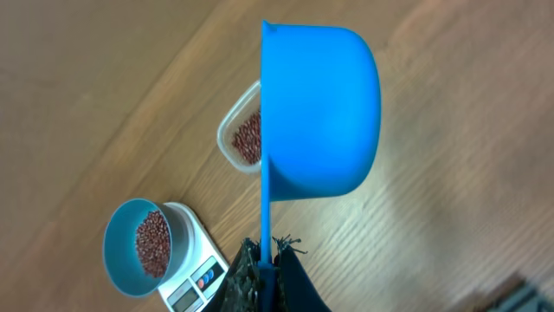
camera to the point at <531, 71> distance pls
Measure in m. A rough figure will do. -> ~0.39 meters
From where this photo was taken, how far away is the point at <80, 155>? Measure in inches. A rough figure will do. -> ~28 inches
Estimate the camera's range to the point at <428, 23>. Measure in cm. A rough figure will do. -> ~46 centimeters
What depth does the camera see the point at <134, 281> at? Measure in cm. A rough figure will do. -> ~52 centimeters
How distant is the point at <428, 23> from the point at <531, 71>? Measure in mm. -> ~160 millimeters
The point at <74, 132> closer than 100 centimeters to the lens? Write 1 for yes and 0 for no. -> 1
